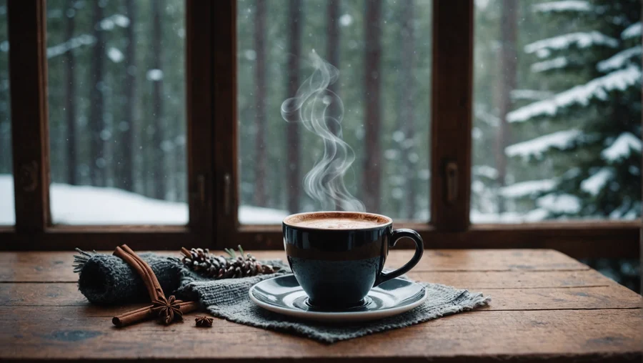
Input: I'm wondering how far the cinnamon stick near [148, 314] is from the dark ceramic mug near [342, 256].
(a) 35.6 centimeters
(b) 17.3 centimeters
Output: b
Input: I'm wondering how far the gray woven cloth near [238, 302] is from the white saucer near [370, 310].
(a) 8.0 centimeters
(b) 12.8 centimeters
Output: b
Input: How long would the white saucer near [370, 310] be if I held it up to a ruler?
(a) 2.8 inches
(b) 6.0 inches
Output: b
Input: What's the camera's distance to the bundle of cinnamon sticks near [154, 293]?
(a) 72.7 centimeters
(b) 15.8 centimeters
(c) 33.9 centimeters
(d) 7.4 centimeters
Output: a
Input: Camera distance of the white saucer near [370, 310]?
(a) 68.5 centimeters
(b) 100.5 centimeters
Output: a
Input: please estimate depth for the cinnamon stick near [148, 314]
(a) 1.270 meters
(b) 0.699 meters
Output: b
